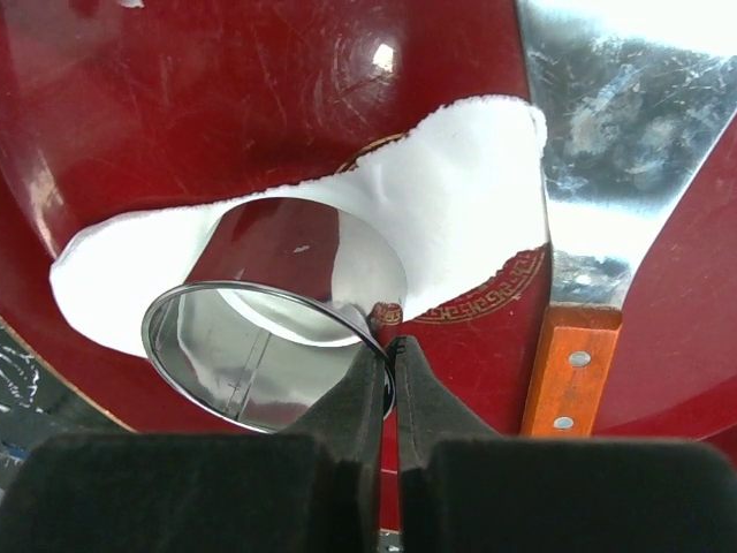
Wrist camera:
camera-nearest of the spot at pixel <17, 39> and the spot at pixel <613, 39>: the spot at pixel <613, 39>
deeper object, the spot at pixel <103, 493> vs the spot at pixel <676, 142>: the spot at pixel <676, 142>
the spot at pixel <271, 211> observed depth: 14.3 centimetres
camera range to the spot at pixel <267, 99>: 13.6 centimetres
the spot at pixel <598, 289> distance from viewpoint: 14.8 centimetres
